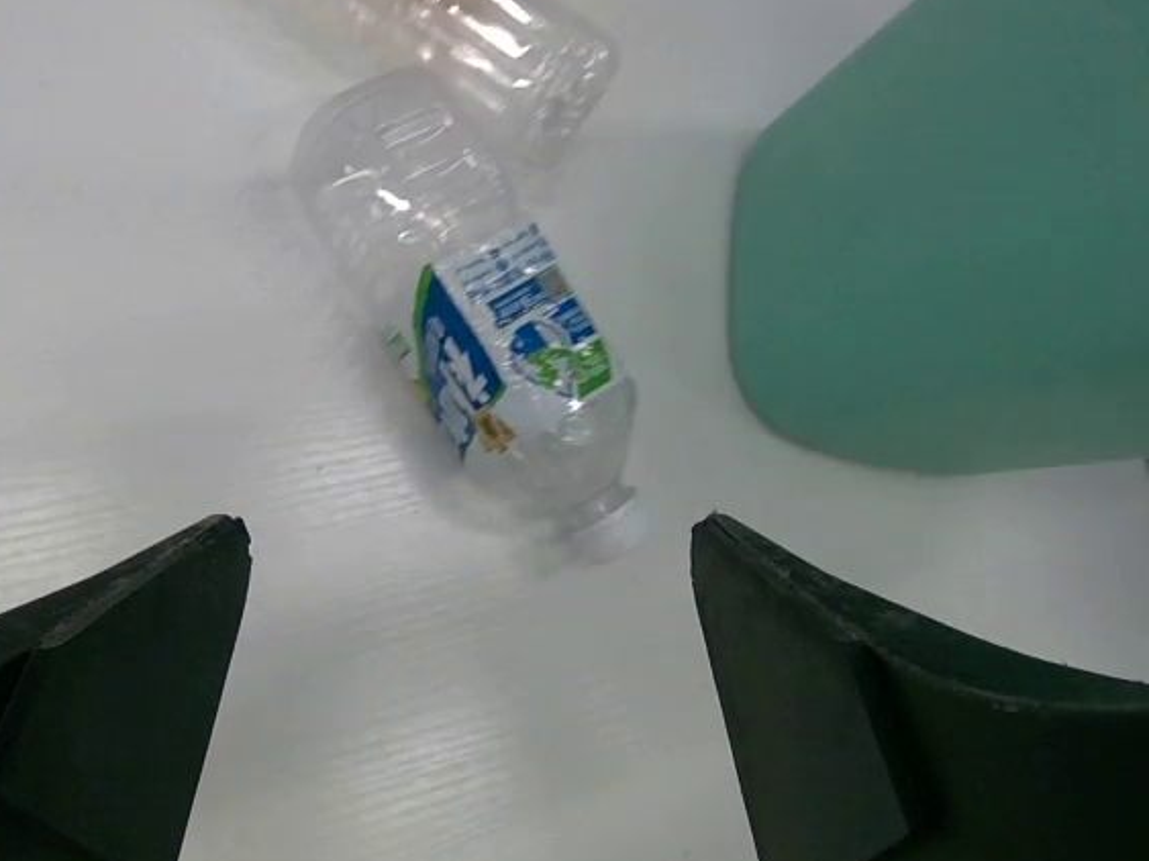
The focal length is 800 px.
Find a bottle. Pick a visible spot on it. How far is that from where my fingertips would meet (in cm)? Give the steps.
Where the fingertips would meet: at (470, 533), depth ≈ 14.9 cm
Bottle: at (403, 190), depth ≈ 27.9 cm
Ahead = object depth - fingertip depth = 27.9 - 14.9 = 13.0 cm
Right of the fingertips ≈ -2.9 cm
Down from the fingertips ≈ -10.6 cm
Distance = √(ahead² + right² + down²) = √(13.0² + (-2.9)² + (-10.6)²) = 17.0 cm
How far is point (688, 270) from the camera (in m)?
0.399
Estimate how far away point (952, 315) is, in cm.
28.7
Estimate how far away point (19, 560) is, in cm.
26.4
